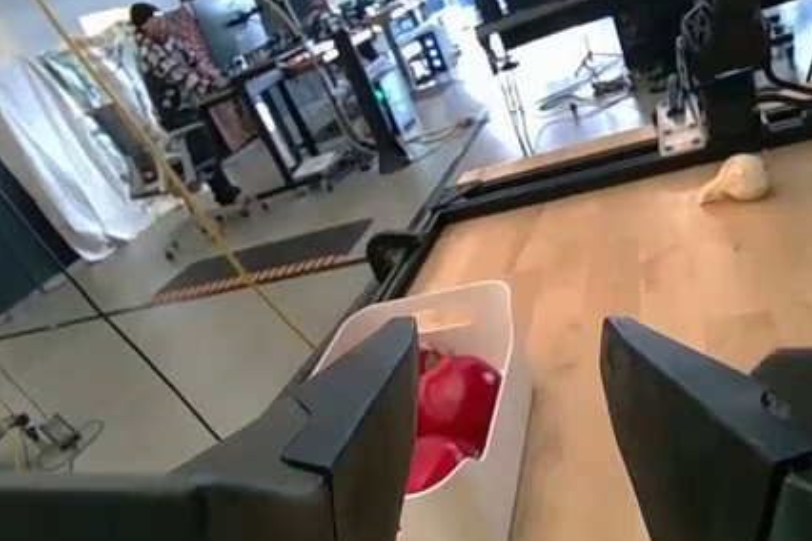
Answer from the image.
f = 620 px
Question: In this image, is the red round fruit at (462,381) less than 20 centimeters from the tips of the fingers? Write 1 for yes and 0 for no.
Answer: 0

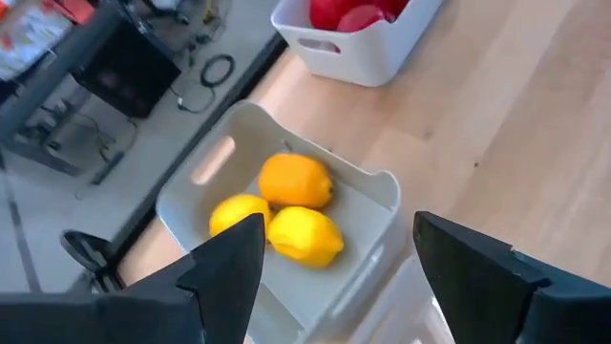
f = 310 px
Question: In this image, is the white basket at (366,63) less than 40 centimeters from the tips of the fingers? Write 1 for yes and 0 for no.
Answer: 1

